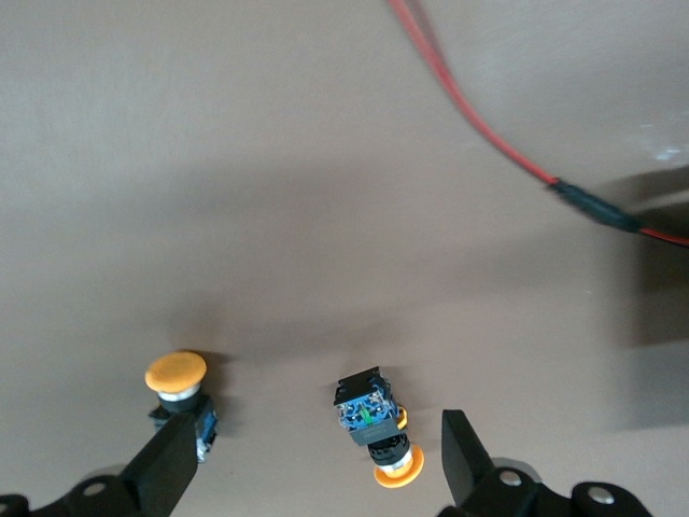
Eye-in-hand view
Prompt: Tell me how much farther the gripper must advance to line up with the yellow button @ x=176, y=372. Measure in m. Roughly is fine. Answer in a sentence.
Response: The forward offset of the yellow button @ x=176, y=372 from the gripper's fingertips along the tool axis is 0.12 m.

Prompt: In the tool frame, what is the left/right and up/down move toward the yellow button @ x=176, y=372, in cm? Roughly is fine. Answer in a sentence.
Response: The alignment correction needed for the yellow button @ x=176, y=372 in the end effector's frame is 11 cm left and 2 cm down.

